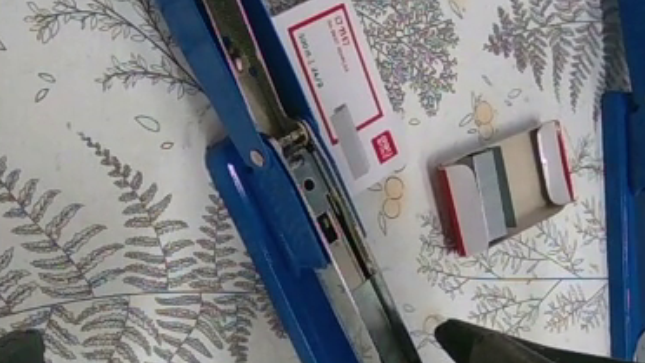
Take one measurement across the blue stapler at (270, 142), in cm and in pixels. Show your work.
Physical size ≈ 3.7 cm
Endpoints: (210, 171), (314, 123)
Size in pixels = √((314 - 210)² + (171 - 123)²) = 115 px
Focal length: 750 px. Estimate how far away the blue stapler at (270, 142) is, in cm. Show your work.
Distance = focal length · physical size / size in pixels = 750 · 3.7 / 115 = 24.1 cm
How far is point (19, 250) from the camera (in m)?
0.215
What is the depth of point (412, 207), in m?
0.297
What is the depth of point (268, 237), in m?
0.245
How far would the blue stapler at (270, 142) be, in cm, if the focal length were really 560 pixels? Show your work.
Distance = focal length · physical size / size in pixels = 560 · 3.7 / 115 = 18.0 cm
